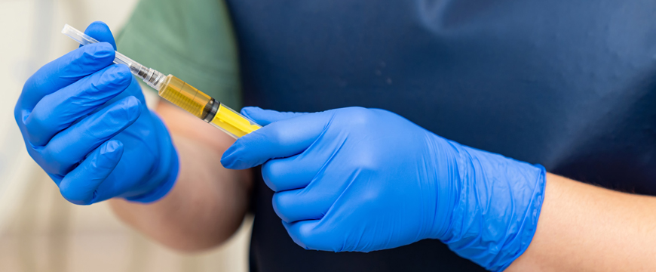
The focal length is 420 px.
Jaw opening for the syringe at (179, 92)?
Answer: 1.5 cm
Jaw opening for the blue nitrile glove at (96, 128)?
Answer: 10.4 cm
